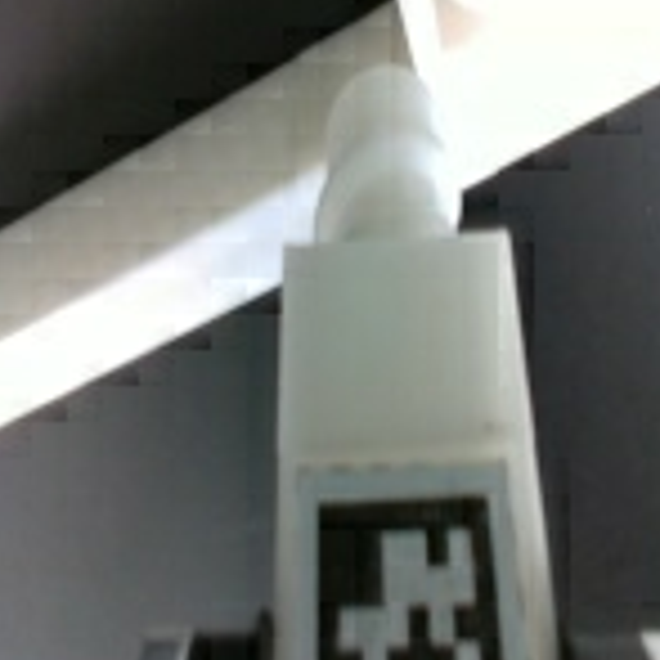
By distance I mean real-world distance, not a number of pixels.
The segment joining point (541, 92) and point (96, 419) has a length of 19.3 cm.
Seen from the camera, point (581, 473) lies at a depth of 31.4 cm.
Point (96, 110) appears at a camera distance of 21.8 cm.
